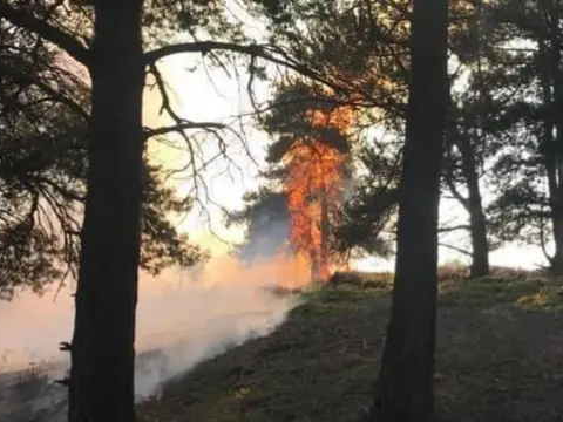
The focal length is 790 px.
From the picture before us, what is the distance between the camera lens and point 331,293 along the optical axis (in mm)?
19736

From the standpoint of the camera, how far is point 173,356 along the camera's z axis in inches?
640

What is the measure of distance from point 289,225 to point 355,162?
75.2 feet

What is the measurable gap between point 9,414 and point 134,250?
7.21 meters

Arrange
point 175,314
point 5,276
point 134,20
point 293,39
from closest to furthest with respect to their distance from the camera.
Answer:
point 134,20 < point 293,39 < point 5,276 < point 175,314

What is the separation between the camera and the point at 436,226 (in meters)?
7.28

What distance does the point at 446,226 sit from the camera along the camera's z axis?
21.8m

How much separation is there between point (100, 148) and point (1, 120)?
15.1ft

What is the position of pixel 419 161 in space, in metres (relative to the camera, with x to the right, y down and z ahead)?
(1.25, -0.45, 7.22)

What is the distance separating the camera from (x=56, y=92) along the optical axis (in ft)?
31.6

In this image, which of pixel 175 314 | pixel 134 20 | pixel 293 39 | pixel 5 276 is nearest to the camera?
pixel 134 20

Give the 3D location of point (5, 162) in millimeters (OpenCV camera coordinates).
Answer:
(-3655, -644, 10406)

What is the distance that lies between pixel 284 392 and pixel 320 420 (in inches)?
56.1

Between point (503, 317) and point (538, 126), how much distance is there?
10.4 feet

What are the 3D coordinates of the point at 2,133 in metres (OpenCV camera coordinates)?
(-3.85, -1.08, 10.88)

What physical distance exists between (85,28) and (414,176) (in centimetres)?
506

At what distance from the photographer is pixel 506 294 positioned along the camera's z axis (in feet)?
51.1

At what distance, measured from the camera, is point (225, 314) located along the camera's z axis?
24.7 m

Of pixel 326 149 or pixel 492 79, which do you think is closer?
pixel 326 149

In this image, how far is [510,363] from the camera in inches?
366

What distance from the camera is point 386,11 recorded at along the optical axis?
9037 mm

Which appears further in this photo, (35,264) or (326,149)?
(35,264)
